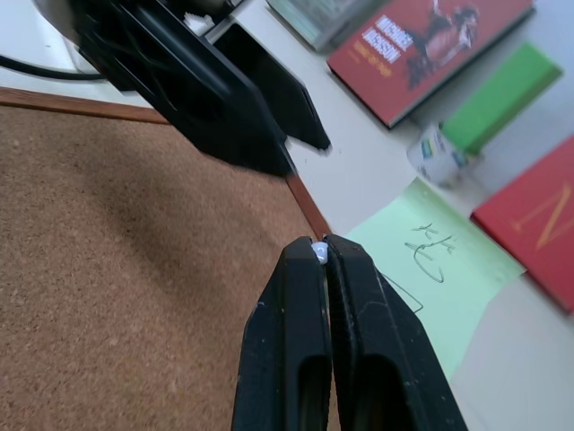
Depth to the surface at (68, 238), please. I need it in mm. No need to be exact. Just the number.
193

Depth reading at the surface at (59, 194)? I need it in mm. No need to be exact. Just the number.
209

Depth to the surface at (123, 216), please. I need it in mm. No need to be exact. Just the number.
220

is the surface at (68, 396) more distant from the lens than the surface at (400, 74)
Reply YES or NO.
NO

